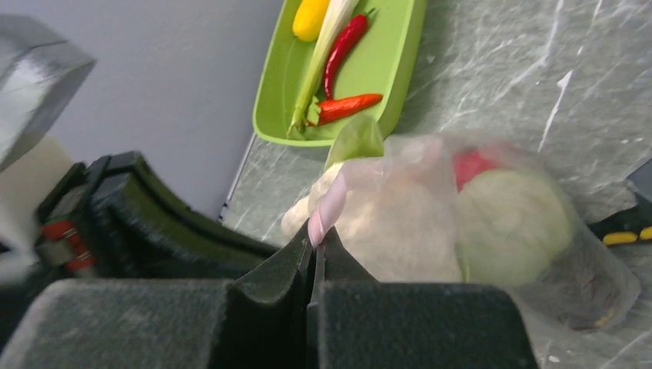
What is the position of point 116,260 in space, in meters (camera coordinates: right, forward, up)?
(-0.083, 0.127, -0.030)

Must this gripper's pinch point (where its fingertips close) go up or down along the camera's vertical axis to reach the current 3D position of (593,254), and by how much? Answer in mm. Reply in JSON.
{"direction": "down", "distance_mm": 49}

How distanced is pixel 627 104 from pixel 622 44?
0.068m

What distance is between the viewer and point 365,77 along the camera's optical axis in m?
0.552

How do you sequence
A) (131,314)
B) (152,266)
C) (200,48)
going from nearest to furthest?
(131,314) < (152,266) < (200,48)

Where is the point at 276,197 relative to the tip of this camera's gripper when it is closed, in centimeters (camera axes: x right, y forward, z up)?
(-9.8, 47.2, -0.9)

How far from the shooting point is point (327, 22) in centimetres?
58.4

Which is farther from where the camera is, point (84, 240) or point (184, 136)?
point (184, 136)

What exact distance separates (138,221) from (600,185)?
15.84 inches

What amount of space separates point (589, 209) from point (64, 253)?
1.364 feet

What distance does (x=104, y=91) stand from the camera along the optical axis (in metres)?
0.546

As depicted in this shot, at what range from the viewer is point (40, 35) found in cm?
10.2

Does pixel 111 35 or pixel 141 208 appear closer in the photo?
pixel 141 208

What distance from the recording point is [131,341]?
2.9cm

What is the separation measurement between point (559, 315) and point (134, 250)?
375 mm

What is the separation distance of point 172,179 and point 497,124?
58.7 centimetres

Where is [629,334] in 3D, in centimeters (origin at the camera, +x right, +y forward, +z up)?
(26.6, 29.6, -13.6)

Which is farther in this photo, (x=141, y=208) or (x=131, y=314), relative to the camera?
(x=141, y=208)

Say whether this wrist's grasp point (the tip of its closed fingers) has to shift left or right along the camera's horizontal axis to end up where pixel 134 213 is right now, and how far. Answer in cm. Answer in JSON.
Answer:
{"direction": "left", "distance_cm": 7.0}

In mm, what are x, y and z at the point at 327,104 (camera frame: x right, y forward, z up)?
(-8, 551, 130)

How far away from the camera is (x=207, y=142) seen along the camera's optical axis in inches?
27.43

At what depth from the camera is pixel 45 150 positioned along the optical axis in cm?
13.0

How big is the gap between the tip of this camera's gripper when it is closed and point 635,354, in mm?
334

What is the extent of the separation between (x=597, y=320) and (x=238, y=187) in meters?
0.604

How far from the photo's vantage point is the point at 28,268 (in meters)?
0.111

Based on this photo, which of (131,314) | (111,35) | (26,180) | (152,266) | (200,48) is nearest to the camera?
(131,314)

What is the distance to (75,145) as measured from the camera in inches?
21.24
